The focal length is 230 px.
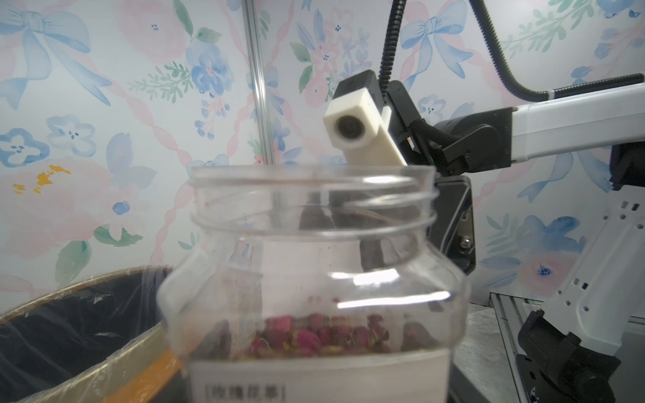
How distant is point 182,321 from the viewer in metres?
0.052

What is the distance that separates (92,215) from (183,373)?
58.5 cm

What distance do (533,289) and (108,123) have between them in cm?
107.8

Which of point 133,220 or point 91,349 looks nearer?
point 91,349

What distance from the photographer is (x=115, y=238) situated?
1.626 feet

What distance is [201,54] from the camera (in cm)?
65.8

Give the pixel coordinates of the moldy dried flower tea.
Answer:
[307,336]

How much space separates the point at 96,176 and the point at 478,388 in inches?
32.69

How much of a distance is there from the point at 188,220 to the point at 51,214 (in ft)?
0.838

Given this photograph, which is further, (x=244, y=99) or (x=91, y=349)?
(x=244, y=99)

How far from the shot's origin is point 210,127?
0.686 metres

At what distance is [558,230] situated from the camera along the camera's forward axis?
53.0 centimetres

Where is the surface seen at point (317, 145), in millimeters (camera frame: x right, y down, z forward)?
(-3, -196, 786)

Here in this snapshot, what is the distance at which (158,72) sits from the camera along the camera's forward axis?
56.4 centimetres

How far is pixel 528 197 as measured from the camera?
54.0 cm

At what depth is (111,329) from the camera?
0.345 m

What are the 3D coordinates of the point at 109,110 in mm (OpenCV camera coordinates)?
(-450, -192, 485)

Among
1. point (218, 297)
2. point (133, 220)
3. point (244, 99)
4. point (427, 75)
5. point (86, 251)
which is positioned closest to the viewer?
point (218, 297)
